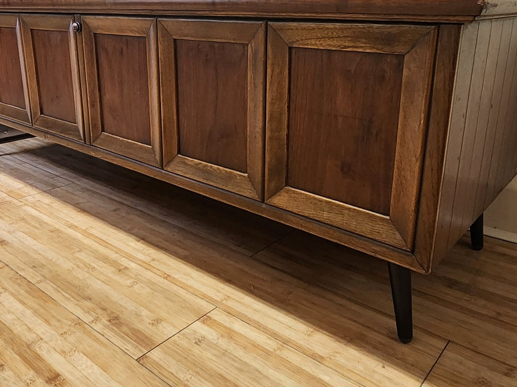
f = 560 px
the tapered dark wooden leg at pixel 402,299 len:
13.0cm
the tapered dark wooden leg at pixel 402,299 grasp width:
3.2cm
estimated width of the raised wood panel at pixel 348,124:
25.3cm
